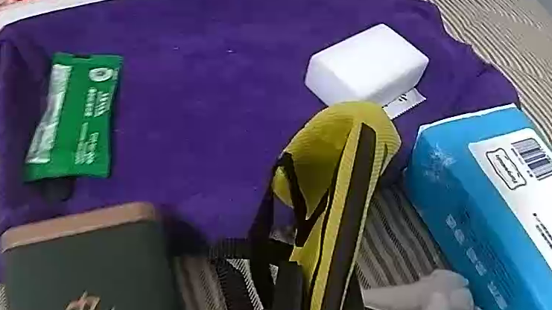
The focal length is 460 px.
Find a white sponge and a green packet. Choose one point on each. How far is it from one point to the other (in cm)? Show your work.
White sponge: at (377, 66), depth ≈ 31.5 cm
Green packet: at (70, 143), depth ≈ 26.1 cm
Gap in the image plane ≈ 20.6 cm
Depth gap = 31.5 − 26.1 = 5.4 cm
Distance = √(gap in the image plane² + depth gap²) = √(20.6² + 5.4²) = 21.3 cm
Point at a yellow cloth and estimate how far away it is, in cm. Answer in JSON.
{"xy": [322, 150], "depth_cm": 13.7}
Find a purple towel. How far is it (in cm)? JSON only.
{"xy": [211, 100], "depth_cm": 31.7}
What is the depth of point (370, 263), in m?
0.265
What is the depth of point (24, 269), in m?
0.160
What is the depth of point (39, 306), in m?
0.152
